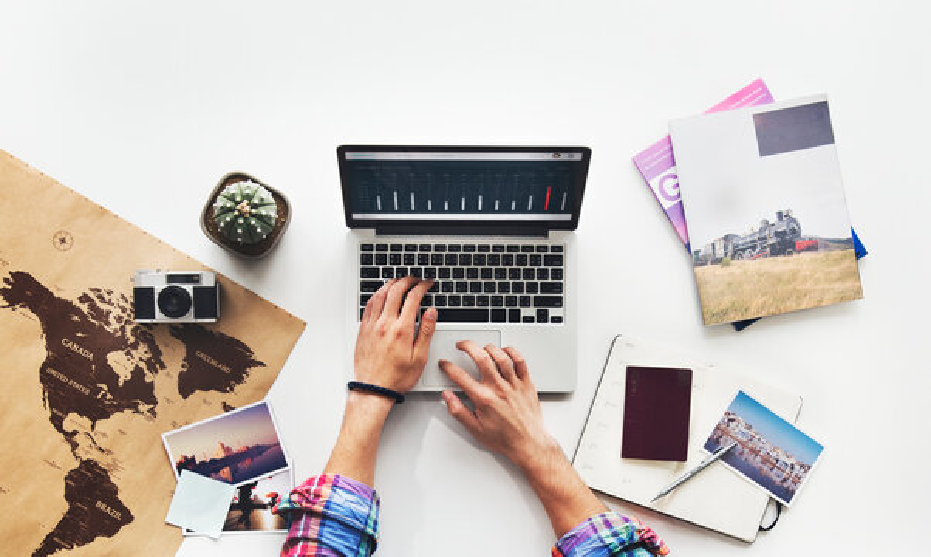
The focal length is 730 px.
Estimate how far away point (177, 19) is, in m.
0.99
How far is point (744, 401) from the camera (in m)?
0.99
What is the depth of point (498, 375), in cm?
95.2
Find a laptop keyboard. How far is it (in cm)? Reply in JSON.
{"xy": [474, 279], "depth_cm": 95.9}
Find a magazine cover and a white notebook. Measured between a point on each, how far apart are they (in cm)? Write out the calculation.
Magazine cover: at (766, 209), depth ≈ 99.5 cm
White notebook: at (651, 477), depth ≈ 98.0 cm
Offset in the image plane ≈ 39.6 cm
Depth offset = 99.5 - 98.0 = 1.5 cm
Total distance = sqrt(offset in the image plane^2 + depth offset^2) = sqrt(39.6^2 + 1.5^2) = 39.6 cm
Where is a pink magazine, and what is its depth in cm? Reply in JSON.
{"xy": [665, 161], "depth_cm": 100.4}
